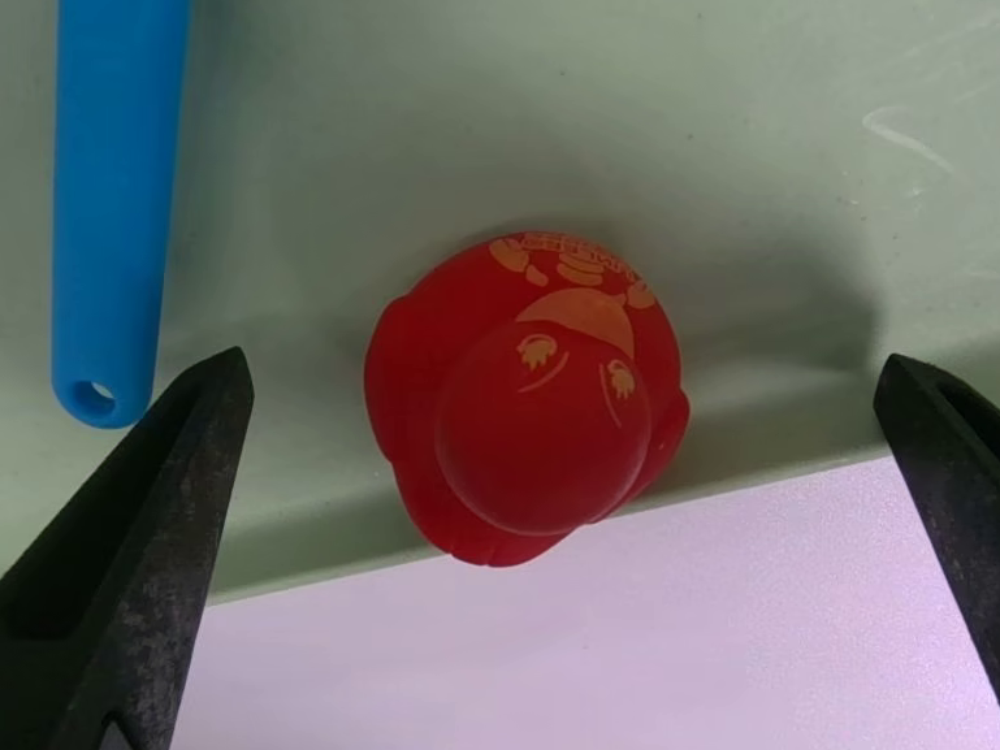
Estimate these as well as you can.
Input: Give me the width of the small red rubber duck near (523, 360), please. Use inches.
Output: 1.7in
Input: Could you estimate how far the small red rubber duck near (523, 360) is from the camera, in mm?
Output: 99mm
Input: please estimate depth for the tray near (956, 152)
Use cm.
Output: 11.4cm
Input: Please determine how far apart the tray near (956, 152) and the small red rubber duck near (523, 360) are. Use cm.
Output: 6.9cm
